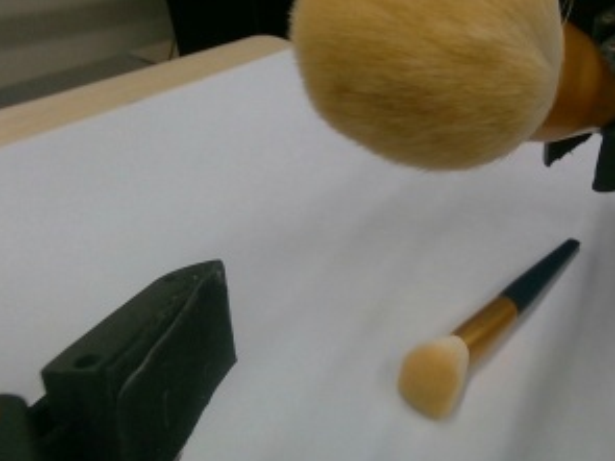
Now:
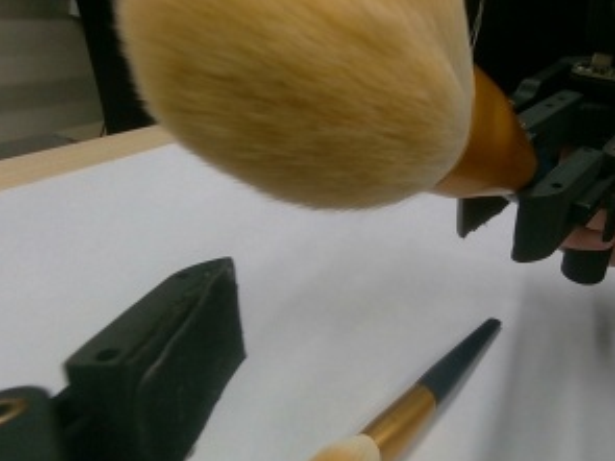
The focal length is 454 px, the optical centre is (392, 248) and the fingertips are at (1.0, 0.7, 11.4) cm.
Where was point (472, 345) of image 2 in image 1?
[550, 264]
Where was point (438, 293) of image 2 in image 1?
[518, 212]
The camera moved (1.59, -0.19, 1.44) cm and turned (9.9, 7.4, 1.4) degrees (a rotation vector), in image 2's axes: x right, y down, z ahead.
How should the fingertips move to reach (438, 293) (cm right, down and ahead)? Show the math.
Match in image 1: (518, 212)
Lens distortion: small
Without the rotation = (518, 212) rotated by (-9.9, -7.4, -1.4) degrees = (457, 288)
Disparity in x = 457 − 438 = 19 px
Pixels from centre = 457 − 392 = 65 px
Depth = (focal length × move right − pixels from centre × move ahead) ÷ disparity = (454 × 1.59 − 65 × 1.44) ÷ 19 = (721.86 − 93.6) ÷ 19 = 628.26 ÷ 19 = 33.1 cm
Right of the camera = (x − centre x) × depth ÷ focal length = (438 − 392) × 33.1 ÷ 454 = 3.4 cm
Down from the camera = (y − centre y) × depth ÷ focal length = (293 − 248) × 33.1 ÷ 454 = 3.3 cm
From the fingertips = (right, down, depth) − fingertips = (3.4, 3.3, 33.1) − (1.0, 0.7, 11.4) = (2.4, 2.6, 21.7) cm
Would closing now pinch that exact spot? no
